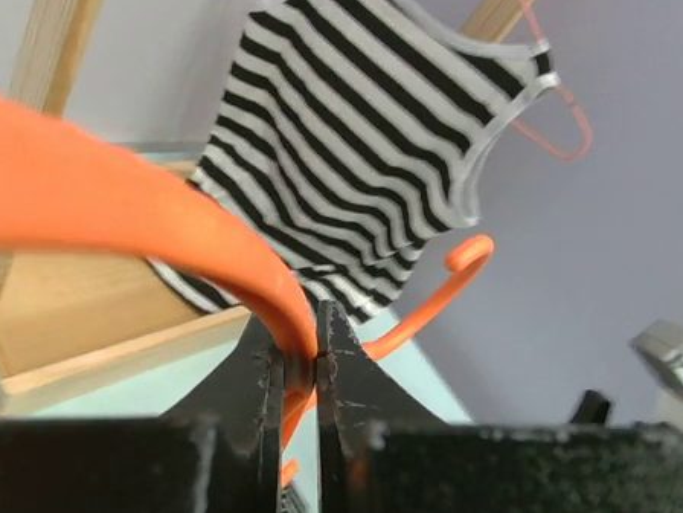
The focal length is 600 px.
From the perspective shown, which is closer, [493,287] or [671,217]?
[671,217]

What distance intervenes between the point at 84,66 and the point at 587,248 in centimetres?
64.6

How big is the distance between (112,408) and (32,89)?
304mm

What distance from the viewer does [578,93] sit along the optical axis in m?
0.719

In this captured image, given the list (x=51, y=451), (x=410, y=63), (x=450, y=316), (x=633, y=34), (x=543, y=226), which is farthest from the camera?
(x=450, y=316)

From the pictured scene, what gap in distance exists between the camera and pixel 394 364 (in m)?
0.814

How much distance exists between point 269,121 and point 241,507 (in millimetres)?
761

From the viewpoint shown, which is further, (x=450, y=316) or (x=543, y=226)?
(x=450, y=316)

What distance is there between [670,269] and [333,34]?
0.463 m

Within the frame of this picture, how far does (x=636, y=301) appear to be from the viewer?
0.717 metres

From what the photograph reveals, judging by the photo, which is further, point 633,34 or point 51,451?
point 633,34

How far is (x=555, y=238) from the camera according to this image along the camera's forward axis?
76.5cm

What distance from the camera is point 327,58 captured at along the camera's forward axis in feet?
2.213

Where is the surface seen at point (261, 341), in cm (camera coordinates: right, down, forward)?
(-1.5, 1.6, 11.3)

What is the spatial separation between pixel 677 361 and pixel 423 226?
1.219ft

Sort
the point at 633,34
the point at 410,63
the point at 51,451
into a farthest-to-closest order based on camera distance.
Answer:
the point at 633,34 → the point at 410,63 → the point at 51,451

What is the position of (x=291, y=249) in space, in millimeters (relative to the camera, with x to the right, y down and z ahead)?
(-67, -9, 799)

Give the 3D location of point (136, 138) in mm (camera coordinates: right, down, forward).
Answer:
(-296, -170, 839)

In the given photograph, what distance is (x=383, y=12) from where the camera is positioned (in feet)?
2.020

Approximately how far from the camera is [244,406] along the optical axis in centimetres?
8.3

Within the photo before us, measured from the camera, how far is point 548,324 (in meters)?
0.789

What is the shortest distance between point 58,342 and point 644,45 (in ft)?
2.266

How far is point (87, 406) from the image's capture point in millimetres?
537
